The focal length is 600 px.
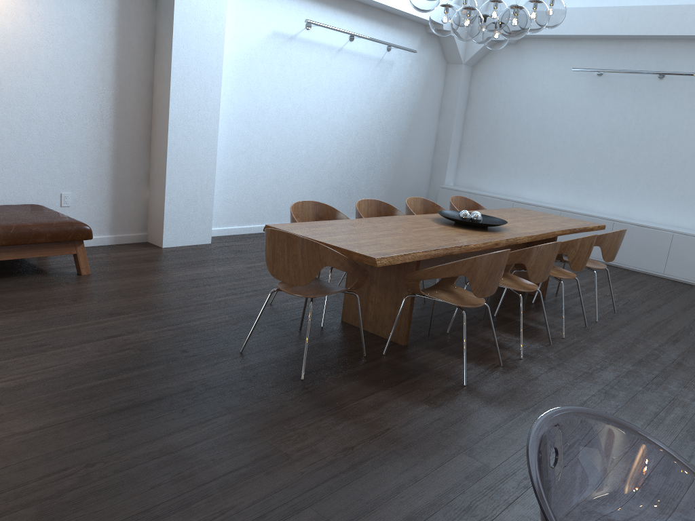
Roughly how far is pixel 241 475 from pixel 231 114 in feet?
16.5

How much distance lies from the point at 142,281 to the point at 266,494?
302 cm

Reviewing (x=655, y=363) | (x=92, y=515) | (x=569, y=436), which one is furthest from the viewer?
(x=655, y=363)

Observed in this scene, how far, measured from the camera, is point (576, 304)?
5.90 metres

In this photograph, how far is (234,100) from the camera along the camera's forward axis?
6764mm

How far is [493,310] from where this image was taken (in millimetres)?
5380

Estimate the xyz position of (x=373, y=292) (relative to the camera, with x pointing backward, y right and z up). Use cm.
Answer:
(-438, 19, -23)

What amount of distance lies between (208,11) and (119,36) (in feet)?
2.90

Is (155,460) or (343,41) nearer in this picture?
(155,460)

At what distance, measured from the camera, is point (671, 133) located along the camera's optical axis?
7.91 m

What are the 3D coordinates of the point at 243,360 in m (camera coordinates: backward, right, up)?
(-3.68, -0.64, -0.61)

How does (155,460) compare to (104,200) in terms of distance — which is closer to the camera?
(155,460)

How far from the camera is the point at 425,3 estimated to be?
435cm

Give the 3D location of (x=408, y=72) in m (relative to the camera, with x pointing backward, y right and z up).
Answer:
(-8.98, 0.91, 2.80)

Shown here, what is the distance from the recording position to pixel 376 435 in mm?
2985

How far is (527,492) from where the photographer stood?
8.72 feet

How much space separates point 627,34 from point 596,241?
4.03 meters

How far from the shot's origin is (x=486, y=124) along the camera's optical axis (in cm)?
963

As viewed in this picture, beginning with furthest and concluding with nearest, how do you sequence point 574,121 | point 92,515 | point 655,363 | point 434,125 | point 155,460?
point 434,125 > point 574,121 > point 655,363 > point 155,460 > point 92,515

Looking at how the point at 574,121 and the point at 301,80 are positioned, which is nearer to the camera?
the point at 301,80

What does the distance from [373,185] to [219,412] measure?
6351mm

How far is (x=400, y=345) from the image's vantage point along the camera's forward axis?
4246mm

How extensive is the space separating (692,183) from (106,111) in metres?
7.09
